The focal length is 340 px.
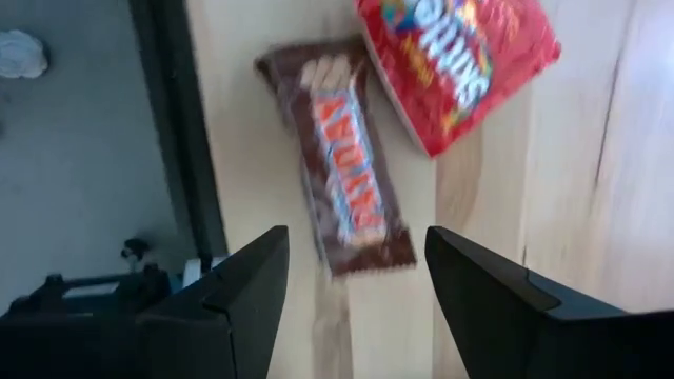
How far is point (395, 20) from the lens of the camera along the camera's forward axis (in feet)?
0.384

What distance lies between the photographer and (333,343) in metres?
0.178

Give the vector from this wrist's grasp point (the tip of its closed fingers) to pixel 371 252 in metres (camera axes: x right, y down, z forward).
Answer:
(0.005, 0.008, 0.036)

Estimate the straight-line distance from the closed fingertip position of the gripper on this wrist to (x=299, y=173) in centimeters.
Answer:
5.6

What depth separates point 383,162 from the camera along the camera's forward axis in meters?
0.138

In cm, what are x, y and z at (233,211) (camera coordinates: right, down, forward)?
(-4.6, 1.0, 15.3)

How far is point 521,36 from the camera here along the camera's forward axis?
137 mm

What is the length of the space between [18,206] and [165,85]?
0.352m

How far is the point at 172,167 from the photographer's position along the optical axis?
0.145 metres

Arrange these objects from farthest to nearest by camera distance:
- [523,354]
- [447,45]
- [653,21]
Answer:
[653,21] > [447,45] > [523,354]

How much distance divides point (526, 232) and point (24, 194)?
457mm

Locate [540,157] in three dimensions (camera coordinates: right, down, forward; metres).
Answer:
(0.097, -0.015, 0.160)

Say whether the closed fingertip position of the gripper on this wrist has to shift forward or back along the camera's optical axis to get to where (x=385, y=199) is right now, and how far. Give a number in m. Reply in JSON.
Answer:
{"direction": "forward", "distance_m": 0.030}

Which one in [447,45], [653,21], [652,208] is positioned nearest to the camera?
[447,45]

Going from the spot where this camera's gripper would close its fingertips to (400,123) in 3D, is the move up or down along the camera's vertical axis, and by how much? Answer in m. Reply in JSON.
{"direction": "up", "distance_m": 0.047}

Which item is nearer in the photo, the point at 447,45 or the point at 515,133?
the point at 447,45

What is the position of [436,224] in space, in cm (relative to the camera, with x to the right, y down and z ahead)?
(4.9, 1.7, 16.5)

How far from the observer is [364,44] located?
0.129 m

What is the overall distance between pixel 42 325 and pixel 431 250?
91 millimetres

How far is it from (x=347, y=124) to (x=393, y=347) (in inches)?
4.97

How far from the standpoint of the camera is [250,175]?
5.89 inches

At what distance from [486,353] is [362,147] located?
0.078m

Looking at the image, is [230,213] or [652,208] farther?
[652,208]

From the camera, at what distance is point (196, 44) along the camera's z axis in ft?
0.437

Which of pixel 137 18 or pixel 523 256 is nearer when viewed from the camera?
pixel 137 18

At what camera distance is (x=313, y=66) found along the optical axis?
12.5cm

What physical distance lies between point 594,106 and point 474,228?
0.255 feet
